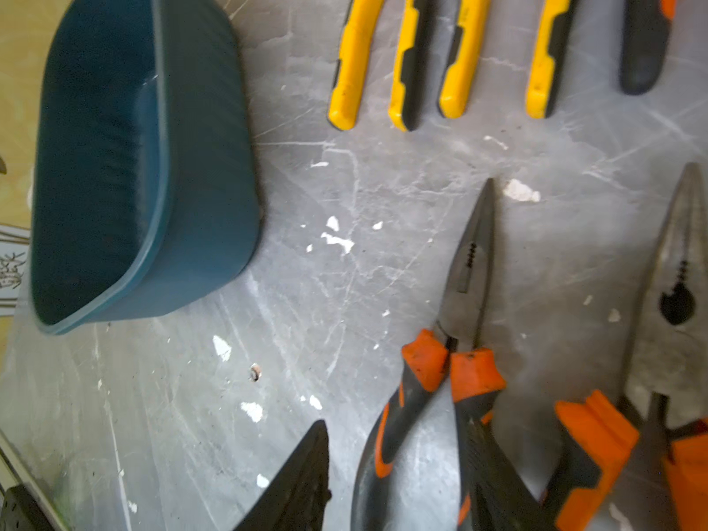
I'd like the distance from the camera to the point at [49, 210].
9.9 inches.
how far apart the point at [385, 417] and the point at [311, 157]
5.7 inches.
Can you tell if the point at [63, 140] is closer to the camera than the point at [286, 298]? Return a boolean.
False
Is the point at [311, 157] nearer than 20 inches to the camera or not? Return a boolean.
True
Looking at this photo, what's the depth of the point at [385, 417]?
5.0 inches.
how far away is the point at [174, 214] from the camera in this shot
6.2 inches.
